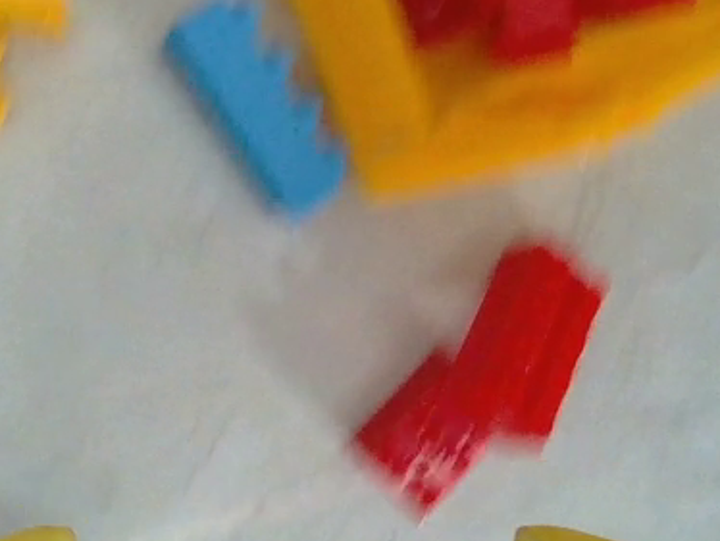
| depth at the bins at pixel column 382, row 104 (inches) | 8.4 |
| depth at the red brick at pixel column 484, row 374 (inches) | 9.5 |
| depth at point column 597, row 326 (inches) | 11.5 |
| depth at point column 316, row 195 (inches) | 8.6 |
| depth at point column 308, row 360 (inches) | 10.2 |
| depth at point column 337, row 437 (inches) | 10.5 |
